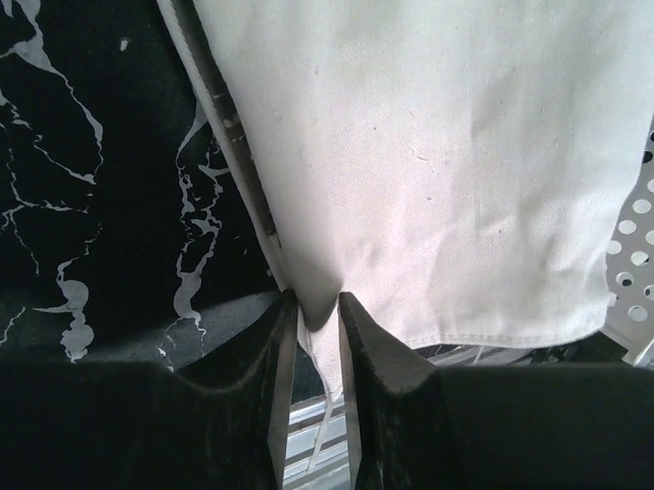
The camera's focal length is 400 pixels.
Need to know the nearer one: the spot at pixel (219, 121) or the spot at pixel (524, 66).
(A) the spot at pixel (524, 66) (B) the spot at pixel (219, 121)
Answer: B
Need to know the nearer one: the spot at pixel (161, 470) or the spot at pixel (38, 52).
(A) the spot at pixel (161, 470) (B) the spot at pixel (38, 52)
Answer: A
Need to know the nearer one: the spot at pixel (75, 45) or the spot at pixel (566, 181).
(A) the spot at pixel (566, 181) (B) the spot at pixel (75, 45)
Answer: B
